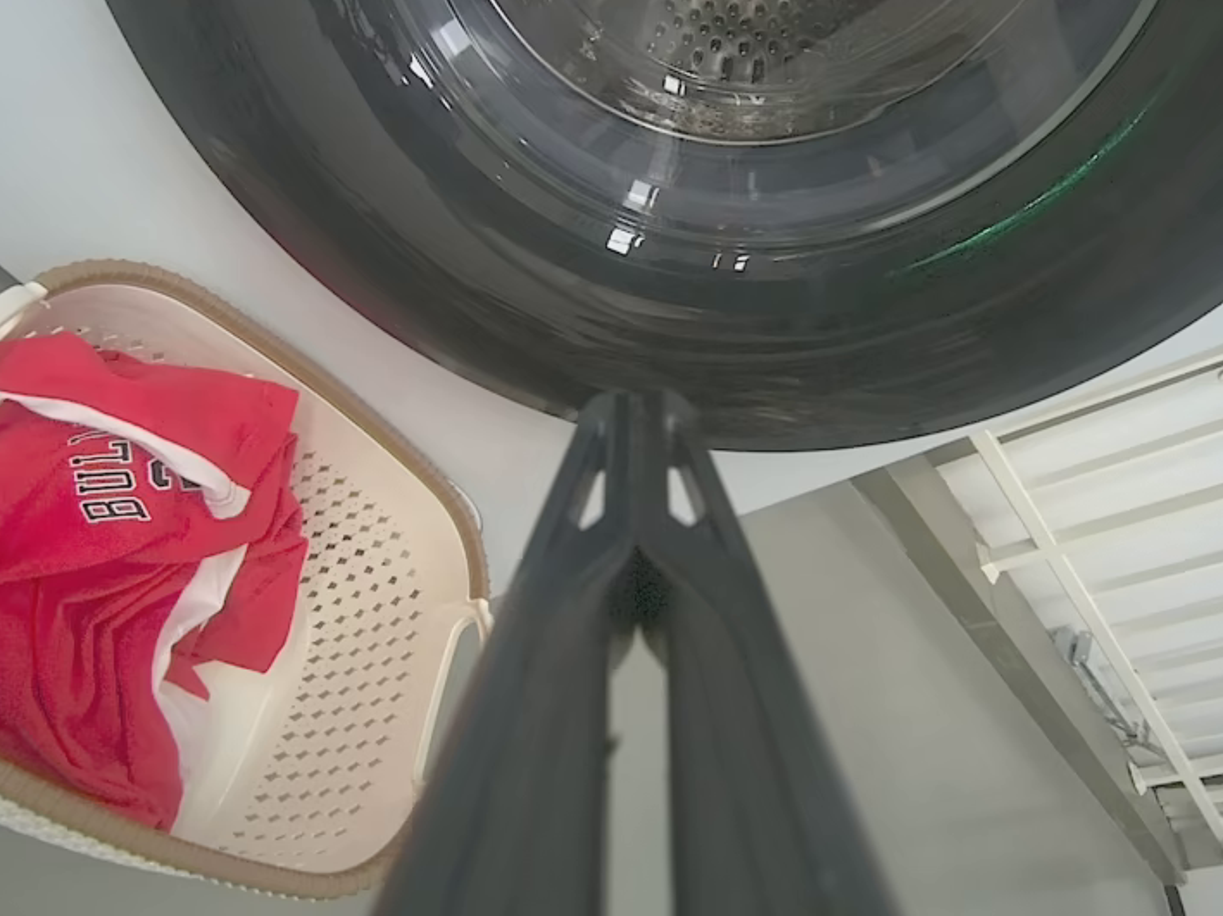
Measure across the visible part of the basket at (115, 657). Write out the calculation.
Actual span ~ 25.4 cm
Endpoints: (40, 838), (254, 324)
Span in the image = sqrt((254 - 40)**2 + (838 - 324)**2) = 557 px
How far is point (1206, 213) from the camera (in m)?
0.333
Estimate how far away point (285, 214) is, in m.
0.396
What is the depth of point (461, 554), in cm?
53.9
